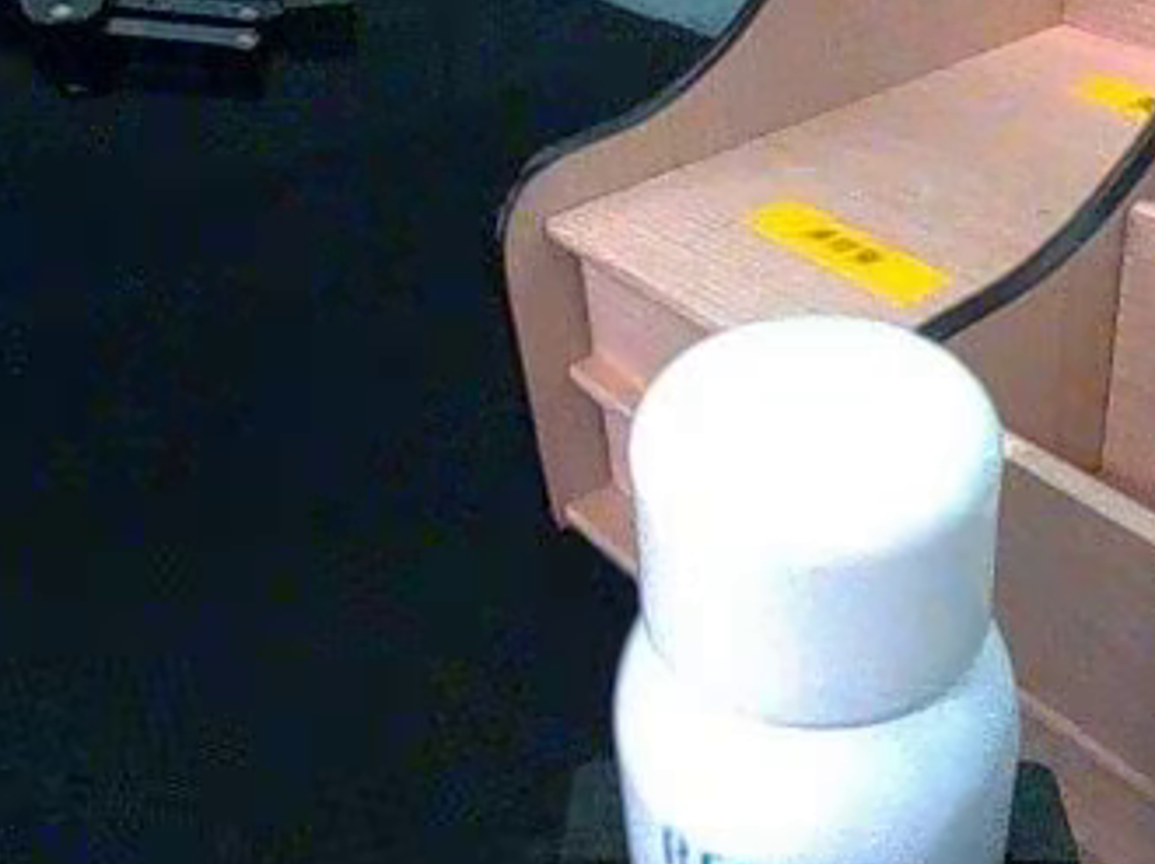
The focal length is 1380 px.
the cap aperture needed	3.0 cm
